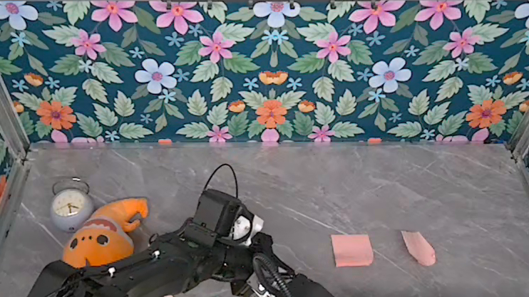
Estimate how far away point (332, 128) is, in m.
1.232
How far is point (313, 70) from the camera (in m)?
1.113
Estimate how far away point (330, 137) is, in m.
1.252
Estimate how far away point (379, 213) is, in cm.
111.0
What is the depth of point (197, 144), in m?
1.255
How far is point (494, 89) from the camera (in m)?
1.149
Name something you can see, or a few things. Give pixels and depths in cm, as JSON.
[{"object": "small white alarm clock", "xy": [73, 206], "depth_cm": 106.5}]
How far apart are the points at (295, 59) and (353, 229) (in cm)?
37.5
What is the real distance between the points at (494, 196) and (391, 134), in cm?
26.8
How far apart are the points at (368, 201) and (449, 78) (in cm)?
31.9
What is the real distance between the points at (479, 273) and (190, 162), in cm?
65.2
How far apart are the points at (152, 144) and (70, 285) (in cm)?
73.1
